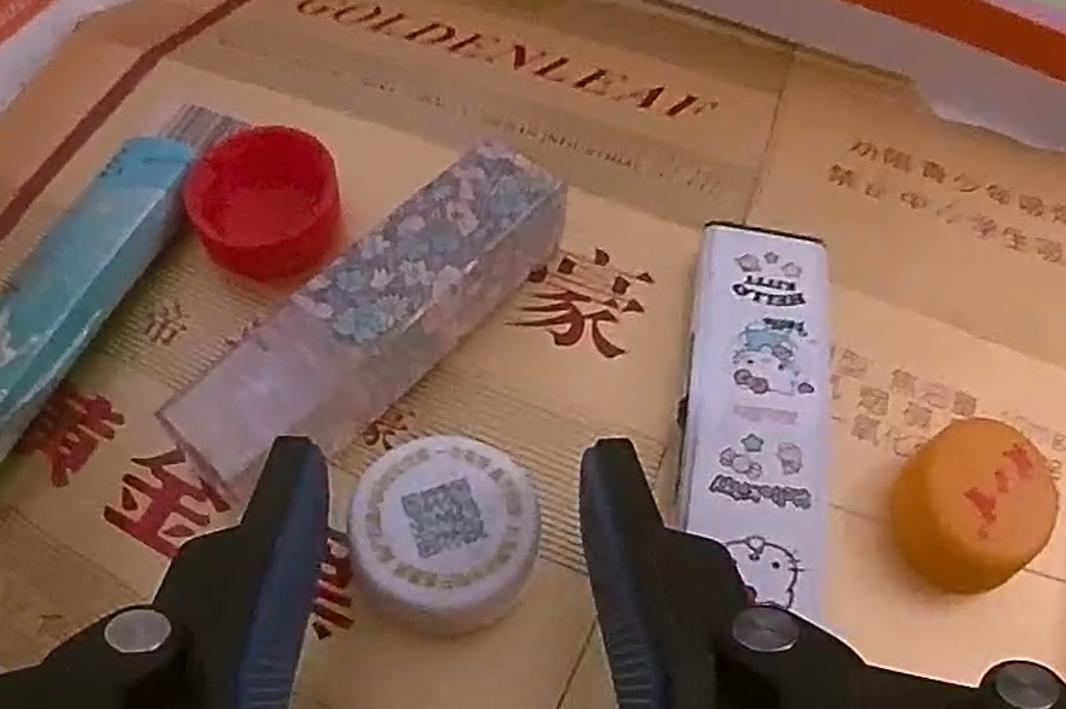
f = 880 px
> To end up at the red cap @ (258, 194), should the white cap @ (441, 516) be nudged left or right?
Left
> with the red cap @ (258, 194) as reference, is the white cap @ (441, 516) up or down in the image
Down
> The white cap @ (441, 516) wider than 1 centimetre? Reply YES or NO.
YES
